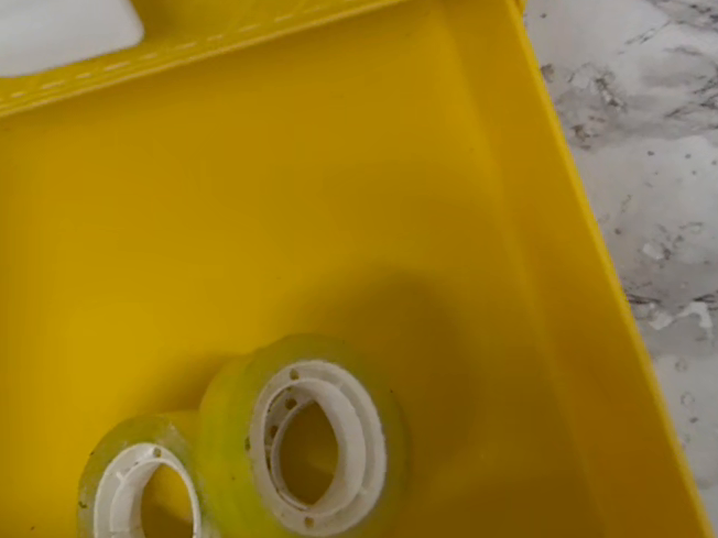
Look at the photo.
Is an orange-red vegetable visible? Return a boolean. false
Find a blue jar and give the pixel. I can't tell, because I don't see any blue jar.
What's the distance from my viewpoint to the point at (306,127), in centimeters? 22.7 centimeters
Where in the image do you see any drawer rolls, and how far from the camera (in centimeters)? (153,512), 19.4 centimeters
